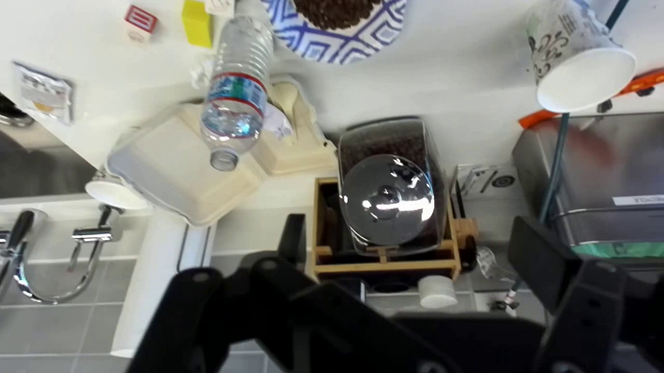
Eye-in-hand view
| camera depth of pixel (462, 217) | 69.2 cm |
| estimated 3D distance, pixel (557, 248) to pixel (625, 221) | 48.4 cm |
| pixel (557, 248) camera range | 12.8 cm |
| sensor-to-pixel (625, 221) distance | 50.2 cm |
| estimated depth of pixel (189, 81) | 53.3 cm |
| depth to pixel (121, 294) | 83.5 cm |
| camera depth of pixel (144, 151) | 57.2 cm |
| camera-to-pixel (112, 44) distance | 47.8 cm |
